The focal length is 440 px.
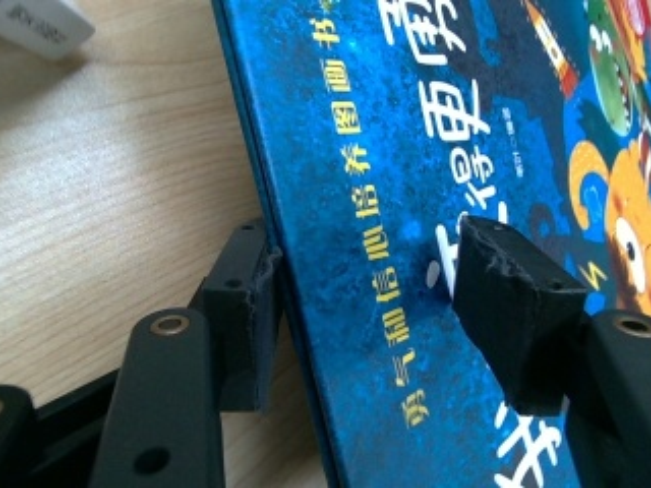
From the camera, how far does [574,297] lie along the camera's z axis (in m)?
0.071

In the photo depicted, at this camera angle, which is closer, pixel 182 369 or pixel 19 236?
pixel 182 369

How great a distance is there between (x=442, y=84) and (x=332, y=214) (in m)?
0.064

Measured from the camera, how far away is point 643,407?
5.3 centimetres

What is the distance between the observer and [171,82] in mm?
142

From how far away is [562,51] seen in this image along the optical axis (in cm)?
19.1

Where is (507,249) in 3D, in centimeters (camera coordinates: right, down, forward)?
(3.6, 0.1, 8.7)

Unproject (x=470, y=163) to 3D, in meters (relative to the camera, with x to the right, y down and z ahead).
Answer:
(0.044, -0.025, 0.135)

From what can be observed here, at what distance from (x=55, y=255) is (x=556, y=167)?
177 mm

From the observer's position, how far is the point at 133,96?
135 mm

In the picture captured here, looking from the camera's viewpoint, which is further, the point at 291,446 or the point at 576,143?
the point at 576,143

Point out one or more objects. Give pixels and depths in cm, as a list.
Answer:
- blue book [385, 153]: 10.6 cm

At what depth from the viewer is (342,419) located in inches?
3.47

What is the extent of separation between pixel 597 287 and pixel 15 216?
207 mm

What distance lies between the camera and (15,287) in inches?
4.52

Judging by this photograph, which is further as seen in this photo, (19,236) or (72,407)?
(19,236)

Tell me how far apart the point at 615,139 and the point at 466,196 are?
132 mm

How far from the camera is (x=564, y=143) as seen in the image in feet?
0.596
